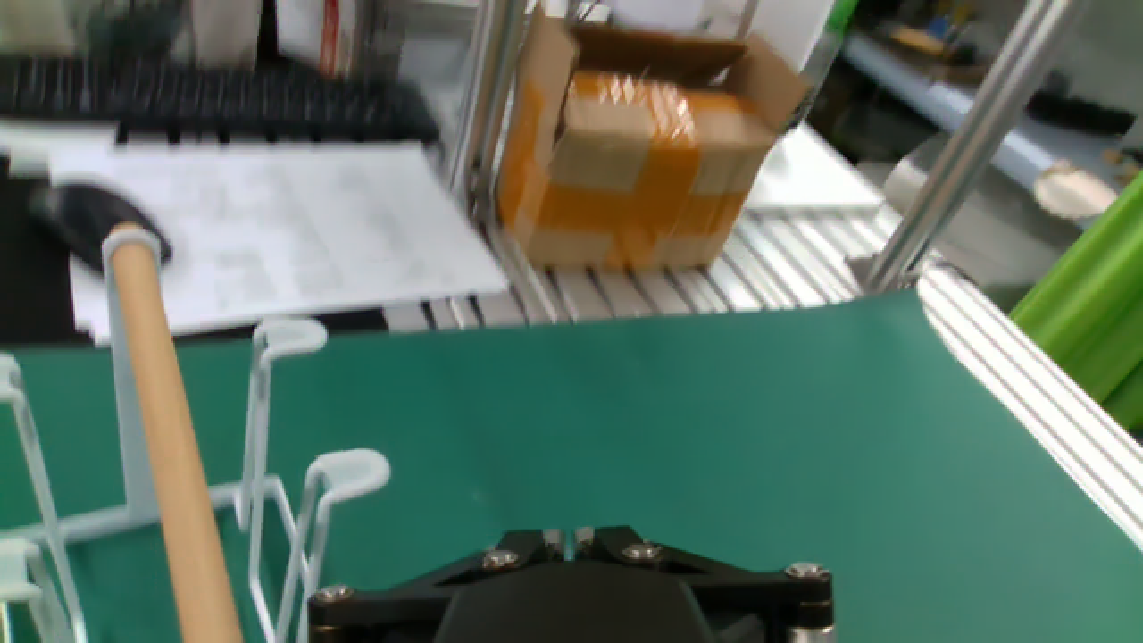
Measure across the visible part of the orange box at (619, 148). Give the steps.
Physical size ≈ 22.1 cm
Edges: (509, 137), (761, 163)
Apparent size = sqrt((761 - 509)^2 + (163 - 137)^2) = 253 px
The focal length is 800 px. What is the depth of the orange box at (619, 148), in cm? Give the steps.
Distance = focal length * physical size / apparent size = 800 * 22.1 / 253 = 69.9 cm
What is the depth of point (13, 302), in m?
0.514
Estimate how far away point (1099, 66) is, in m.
2.420
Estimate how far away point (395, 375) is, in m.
0.557
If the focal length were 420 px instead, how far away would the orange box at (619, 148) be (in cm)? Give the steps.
Distance = focal length * physical size / apparent size = 420 * 22.1 / 253 = 36.7 cm
